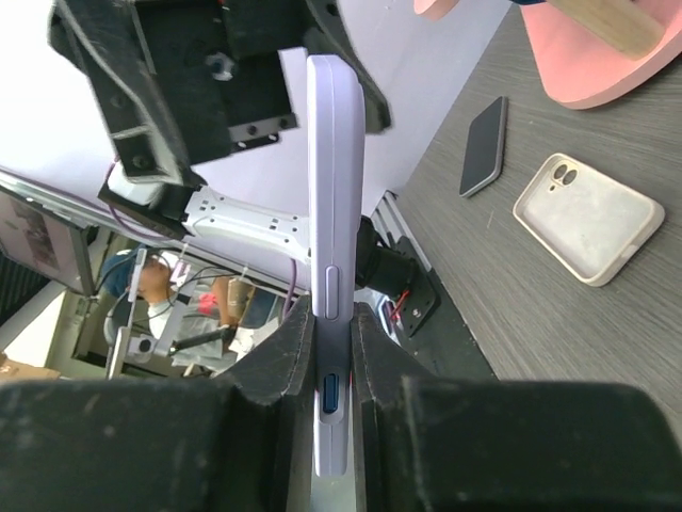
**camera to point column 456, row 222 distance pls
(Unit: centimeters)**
It's roughly 55.5 cm from the lens.

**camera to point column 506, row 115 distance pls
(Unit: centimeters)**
It's roughly 54.2 cm from the lens.

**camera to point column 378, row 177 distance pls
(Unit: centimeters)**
It's roughly 86.0 cm from the lens.

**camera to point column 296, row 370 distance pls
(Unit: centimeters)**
It's roughly 7.9 cm from the lens.

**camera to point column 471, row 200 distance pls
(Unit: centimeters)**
It's roughly 54.3 cm from the lens.

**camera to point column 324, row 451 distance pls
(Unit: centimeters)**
It's roughly 12.9 cm from the lens.

